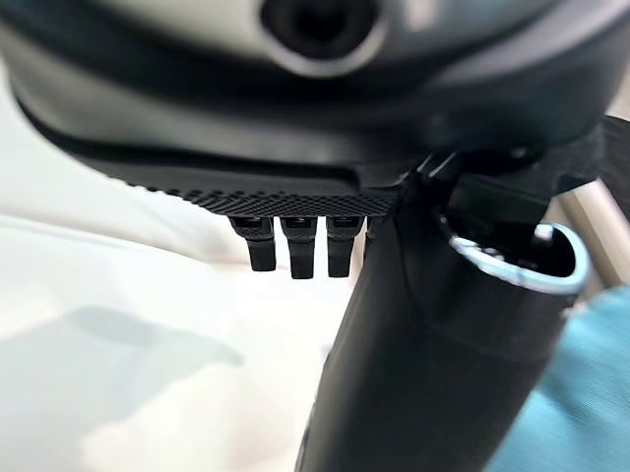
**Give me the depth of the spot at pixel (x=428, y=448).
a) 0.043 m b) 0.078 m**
b

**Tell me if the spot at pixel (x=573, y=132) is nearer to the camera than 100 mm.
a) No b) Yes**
b

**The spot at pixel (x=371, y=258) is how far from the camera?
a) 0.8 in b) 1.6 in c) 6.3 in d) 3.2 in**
d

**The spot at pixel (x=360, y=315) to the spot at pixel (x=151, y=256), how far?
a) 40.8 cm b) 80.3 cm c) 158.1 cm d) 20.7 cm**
d

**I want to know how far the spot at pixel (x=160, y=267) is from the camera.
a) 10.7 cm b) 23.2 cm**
b

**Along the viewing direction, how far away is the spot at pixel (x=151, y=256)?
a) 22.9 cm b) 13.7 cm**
a

